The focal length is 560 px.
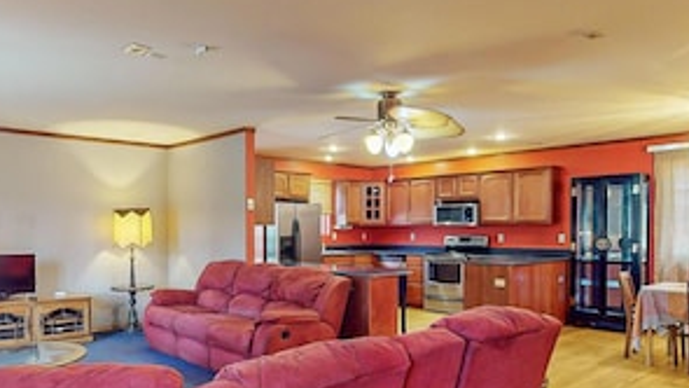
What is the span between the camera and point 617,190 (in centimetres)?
713

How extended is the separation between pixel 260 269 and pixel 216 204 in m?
1.36

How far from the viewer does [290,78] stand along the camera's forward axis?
4104 millimetres

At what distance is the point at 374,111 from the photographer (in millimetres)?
5320

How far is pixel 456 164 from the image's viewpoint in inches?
349

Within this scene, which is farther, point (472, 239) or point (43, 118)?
point (472, 239)

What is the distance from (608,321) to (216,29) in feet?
20.0

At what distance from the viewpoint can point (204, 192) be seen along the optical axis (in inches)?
262

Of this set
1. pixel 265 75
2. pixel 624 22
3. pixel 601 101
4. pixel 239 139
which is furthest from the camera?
pixel 239 139

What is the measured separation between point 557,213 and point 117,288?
5.74m

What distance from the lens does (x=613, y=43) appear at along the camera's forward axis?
350 cm

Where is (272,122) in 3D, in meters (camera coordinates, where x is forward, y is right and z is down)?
(5.82, -0.78, -0.72)

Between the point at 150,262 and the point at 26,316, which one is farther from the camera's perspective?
the point at 150,262

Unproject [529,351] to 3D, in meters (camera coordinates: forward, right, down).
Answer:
(2.79, 0.89, 0.79)

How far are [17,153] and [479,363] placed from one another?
5.60 m

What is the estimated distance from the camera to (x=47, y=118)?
17.6 feet

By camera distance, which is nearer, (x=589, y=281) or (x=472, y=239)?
(x=589, y=281)

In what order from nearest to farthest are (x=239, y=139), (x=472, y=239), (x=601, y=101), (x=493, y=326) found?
1. (x=493, y=326)
2. (x=601, y=101)
3. (x=239, y=139)
4. (x=472, y=239)

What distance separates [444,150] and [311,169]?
2246mm

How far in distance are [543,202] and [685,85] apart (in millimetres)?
3234

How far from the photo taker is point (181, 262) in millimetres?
6973

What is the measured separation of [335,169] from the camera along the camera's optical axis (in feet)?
31.1

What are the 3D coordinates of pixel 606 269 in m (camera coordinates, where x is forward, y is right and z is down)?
(7.14, 3.18, 0.96)
